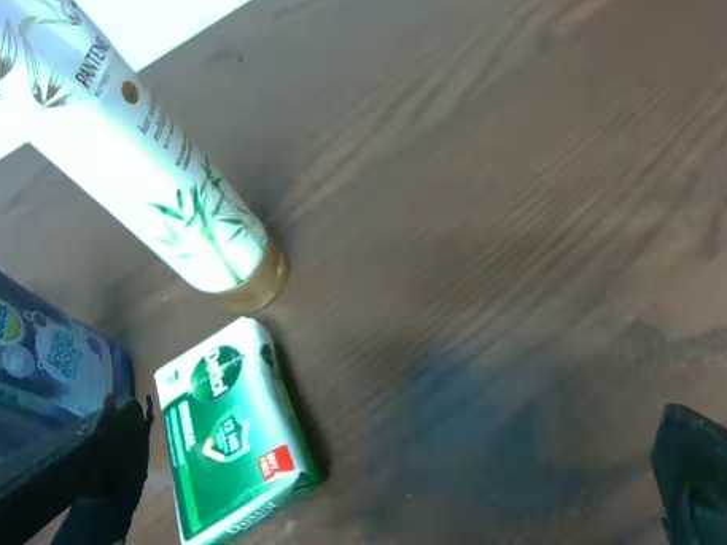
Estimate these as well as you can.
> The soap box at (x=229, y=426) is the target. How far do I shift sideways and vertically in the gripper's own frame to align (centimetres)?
The sideways and vertical offset from the gripper's axis to the soap box at (x=229, y=426) is 7.1 cm to the left and 8.3 cm down.
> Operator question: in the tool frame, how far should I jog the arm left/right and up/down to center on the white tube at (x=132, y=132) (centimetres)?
It's 10.7 cm to the left and 3.1 cm up.
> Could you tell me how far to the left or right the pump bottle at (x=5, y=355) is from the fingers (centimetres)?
Estimate: 16.1 cm to the left.
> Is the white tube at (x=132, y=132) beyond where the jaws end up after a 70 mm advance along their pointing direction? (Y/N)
Y
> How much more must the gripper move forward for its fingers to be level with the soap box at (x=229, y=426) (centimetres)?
Close to 9.4 cm.
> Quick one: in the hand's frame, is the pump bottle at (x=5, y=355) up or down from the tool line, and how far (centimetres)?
Move 5.2 cm down.
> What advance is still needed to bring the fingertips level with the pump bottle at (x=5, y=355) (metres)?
About 0.100 m along the axis.
